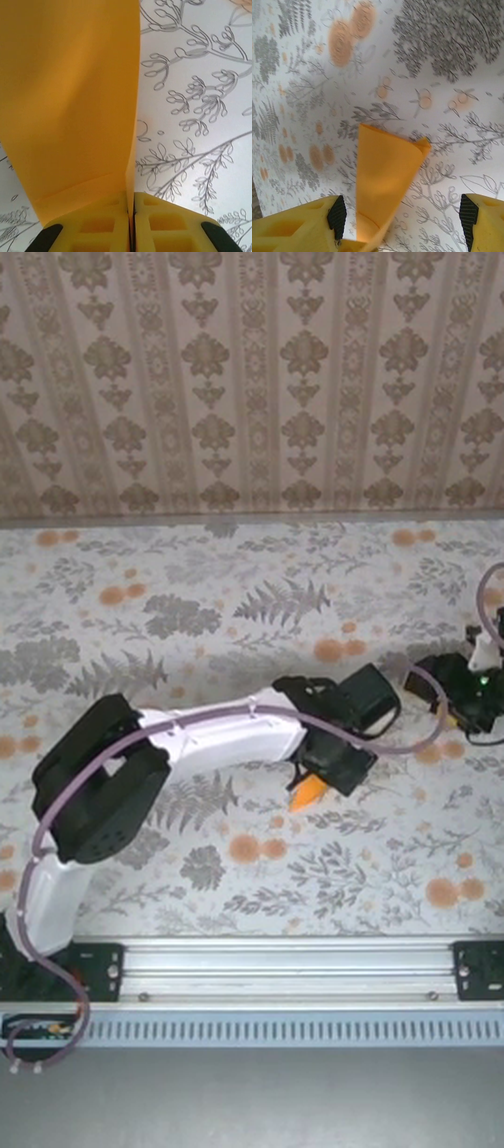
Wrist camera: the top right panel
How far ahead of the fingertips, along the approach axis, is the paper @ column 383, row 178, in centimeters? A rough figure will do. roughly 9 centimeters
